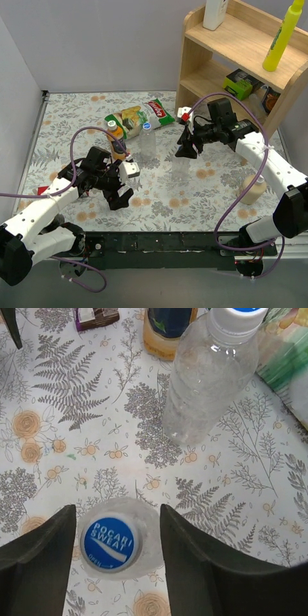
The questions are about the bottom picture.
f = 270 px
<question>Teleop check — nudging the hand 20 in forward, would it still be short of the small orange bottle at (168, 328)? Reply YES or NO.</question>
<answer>NO</answer>
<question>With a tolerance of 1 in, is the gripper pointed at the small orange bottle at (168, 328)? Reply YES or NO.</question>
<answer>NO</answer>
